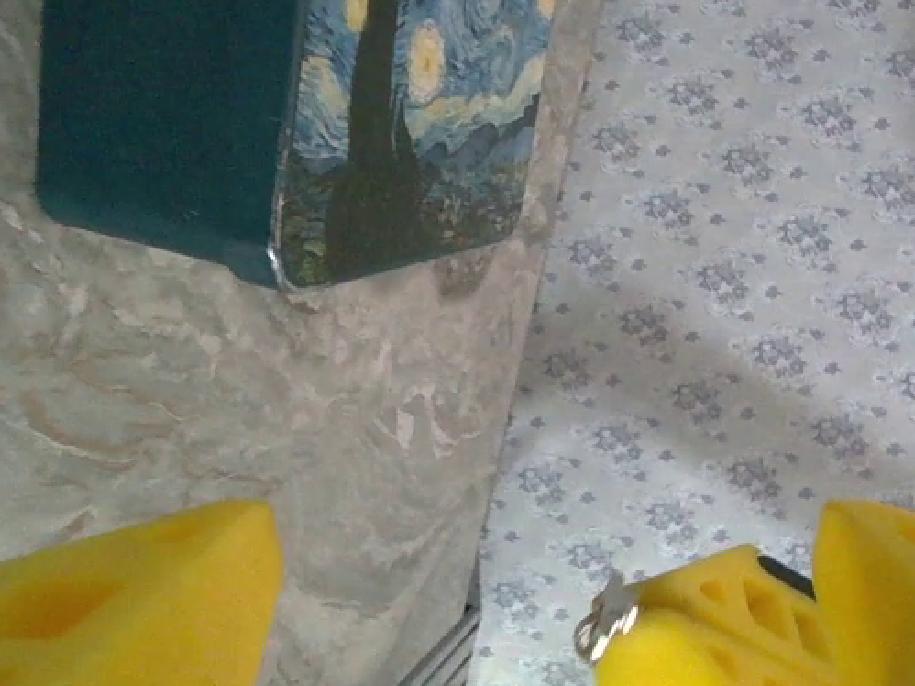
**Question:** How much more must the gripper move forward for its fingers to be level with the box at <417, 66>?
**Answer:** 138 millimeters from the fingertips.

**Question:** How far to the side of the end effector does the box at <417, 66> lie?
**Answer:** 36 millimeters to the left, approximately.

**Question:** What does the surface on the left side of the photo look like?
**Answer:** It is a mottled grey-beige surface with a marble-like or stone-like look.

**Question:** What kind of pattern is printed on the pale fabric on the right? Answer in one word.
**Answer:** Floral

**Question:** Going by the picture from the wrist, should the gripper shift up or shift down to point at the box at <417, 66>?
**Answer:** Up in the wrist-cam view.

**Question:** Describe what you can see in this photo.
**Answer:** A box-like object with a dark teal side and a swirling painted picture on another side stands on a mottled grey-beige surface. To the right is a pale cloth covered in small flowers. Yellow gripper parts show along the bottom of the view.

